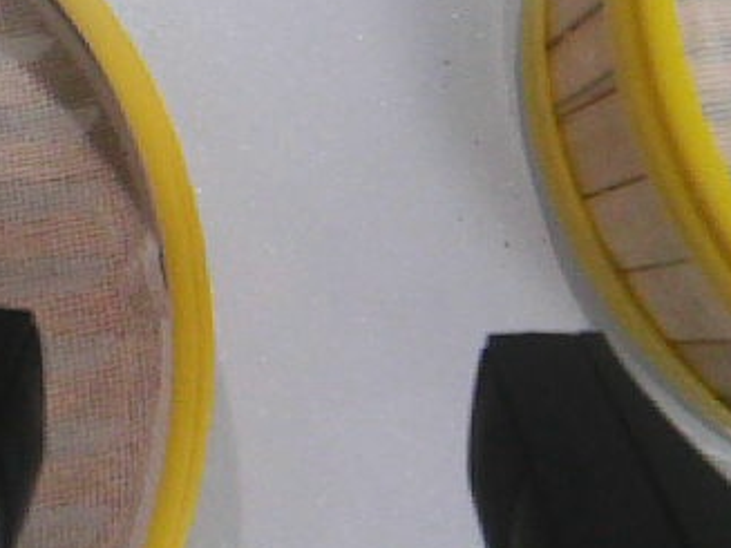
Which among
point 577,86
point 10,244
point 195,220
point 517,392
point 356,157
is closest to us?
point 517,392

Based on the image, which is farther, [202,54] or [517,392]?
[202,54]

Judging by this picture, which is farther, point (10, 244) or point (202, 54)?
point (202, 54)

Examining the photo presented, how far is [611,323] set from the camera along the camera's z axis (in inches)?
10.61

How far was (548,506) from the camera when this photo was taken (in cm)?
8.9

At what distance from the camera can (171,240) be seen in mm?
187

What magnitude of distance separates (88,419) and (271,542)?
0.179ft

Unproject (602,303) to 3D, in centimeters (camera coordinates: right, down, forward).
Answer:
(5.6, 0.6, 27.0)

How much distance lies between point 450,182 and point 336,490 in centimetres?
7.6

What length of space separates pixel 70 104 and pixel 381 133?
7.7 centimetres

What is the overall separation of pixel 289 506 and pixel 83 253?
75 mm

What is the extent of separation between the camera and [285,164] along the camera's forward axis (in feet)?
0.847

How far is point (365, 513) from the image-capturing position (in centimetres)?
25.6

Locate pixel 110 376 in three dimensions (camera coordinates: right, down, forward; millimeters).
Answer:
(-52, 21, 224)

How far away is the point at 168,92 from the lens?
0.835ft

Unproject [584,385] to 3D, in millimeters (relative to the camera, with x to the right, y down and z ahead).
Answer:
(20, 10, 104)

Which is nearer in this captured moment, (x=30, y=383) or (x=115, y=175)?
(x=30, y=383)

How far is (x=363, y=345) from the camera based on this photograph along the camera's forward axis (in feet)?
0.849

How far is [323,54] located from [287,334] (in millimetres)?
68

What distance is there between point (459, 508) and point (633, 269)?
2.64 inches

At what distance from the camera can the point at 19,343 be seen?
105 mm

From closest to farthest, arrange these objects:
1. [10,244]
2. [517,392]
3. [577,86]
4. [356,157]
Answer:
[517,392] → [10,244] → [577,86] → [356,157]

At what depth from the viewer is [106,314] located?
0.224 metres
